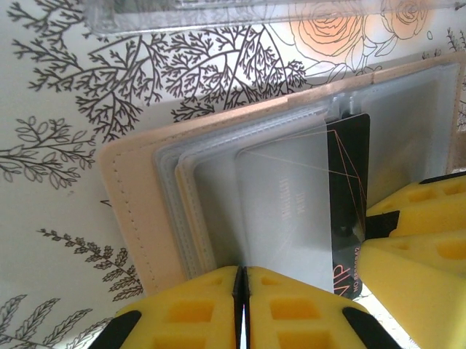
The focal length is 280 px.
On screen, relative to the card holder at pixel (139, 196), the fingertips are lower.
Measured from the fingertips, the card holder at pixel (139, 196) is 4.3 centimeters away.
